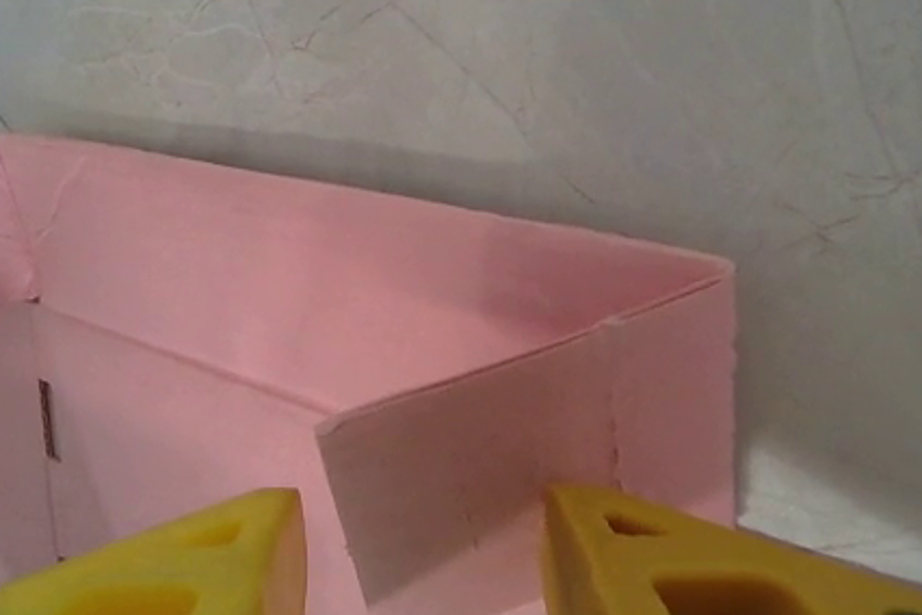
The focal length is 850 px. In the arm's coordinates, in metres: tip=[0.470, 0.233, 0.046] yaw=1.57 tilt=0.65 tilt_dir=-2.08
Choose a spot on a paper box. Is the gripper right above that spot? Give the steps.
Paper box: at (527, 384)
Going straight down, the gripper lands at: (421, 533)
Offset right in the image ≈ 0.010 m
Offset up in the image ≈ 0.017 m
Image right, in the arm's axes = (cos(yaw), sin(yaw)) = (cos(1.57), sin(1.57)) = (0.001, 1.000)
Image up, in the arm's axes = (-sin(yaw), cos(yaw)) = (-1.000, 0.001)
Move = offset right * image right + offset up * image up = 0.010 * (0.001, 1.000) + 0.017 * (-1.000, 0.001) = (-0.017, 0.010) m
New position = tip + move = (0.470, 0.233) + (-0.017, 0.010) = (0.453, 0.243) m
Length of the move = sqrt((-0.017)^2 + 0.010^2) = 0.01972 m
Lined up (within 0.02 m)? 0.01972 < 0.02, so yes
